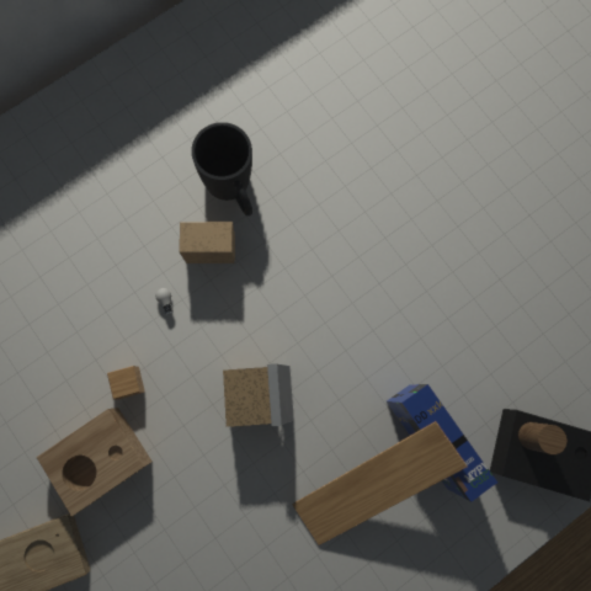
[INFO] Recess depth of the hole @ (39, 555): 0.005 m
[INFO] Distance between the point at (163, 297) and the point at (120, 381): 0.122 m
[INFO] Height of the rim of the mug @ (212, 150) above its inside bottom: 0.095 m
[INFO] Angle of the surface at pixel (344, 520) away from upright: 63°
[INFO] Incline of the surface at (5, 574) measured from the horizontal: 0°
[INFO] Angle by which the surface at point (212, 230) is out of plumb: 90°
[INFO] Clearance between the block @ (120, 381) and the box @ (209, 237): 0.154 m
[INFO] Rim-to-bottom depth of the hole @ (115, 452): 0.007 m
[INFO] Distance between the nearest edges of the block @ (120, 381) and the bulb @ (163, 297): 0.077 m
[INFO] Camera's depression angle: 80°
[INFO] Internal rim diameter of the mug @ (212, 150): 0.068 m
